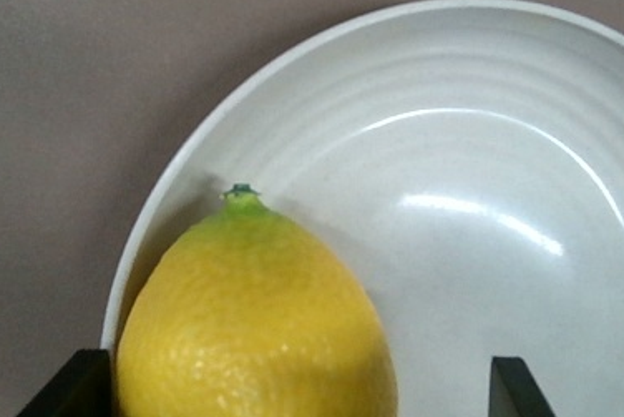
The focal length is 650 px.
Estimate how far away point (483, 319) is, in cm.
19.1
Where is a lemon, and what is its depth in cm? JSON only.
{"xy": [258, 381], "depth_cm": 13.0}
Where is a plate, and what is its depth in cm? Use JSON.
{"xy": [530, 193], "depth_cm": 19.1}
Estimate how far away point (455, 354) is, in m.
0.190
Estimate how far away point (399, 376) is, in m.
0.188
